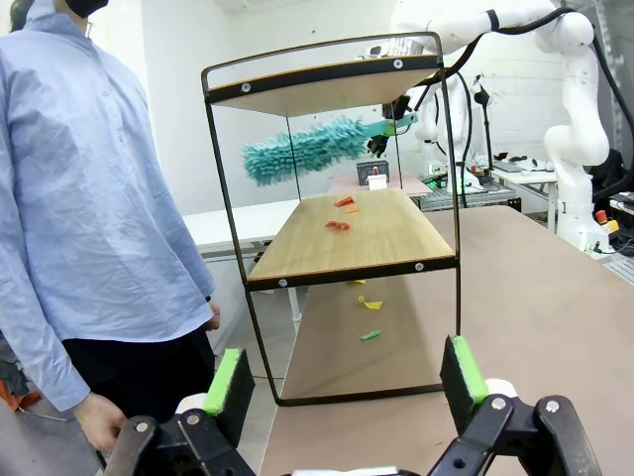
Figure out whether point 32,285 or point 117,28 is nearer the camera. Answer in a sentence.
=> In the comparison between point 117,28 and point 32,285, the closer to the camera is point 32,285.
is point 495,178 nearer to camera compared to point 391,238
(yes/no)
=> no
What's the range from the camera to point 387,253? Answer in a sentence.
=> The picture puts point 387,253 at a depth of 345 millimeters.
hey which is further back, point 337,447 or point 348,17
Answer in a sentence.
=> Ranking point 337,447 and point 348,17 by depth, the farther comes out as point 348,17.
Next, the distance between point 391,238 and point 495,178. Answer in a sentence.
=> A straight line from point 391,238 to point 495,178 would be 2152 millimeters long.
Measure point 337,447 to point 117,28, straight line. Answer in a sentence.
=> As the crow flies, point 337,447 to point 117,28 is 2243 millimeters.
